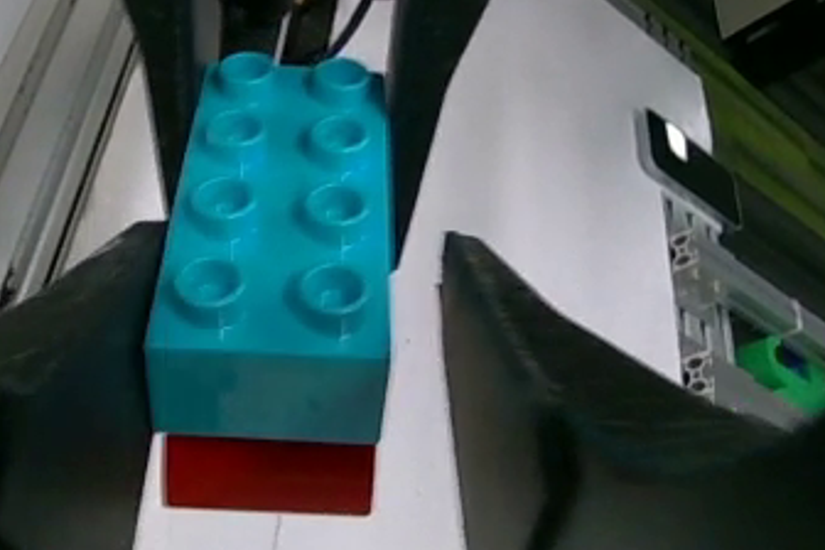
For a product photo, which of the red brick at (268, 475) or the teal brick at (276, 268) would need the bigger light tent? the teal brick
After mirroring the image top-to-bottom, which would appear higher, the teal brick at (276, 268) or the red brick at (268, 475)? the red brick
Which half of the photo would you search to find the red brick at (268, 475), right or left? left
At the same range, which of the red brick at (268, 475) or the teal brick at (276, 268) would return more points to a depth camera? the teal brick
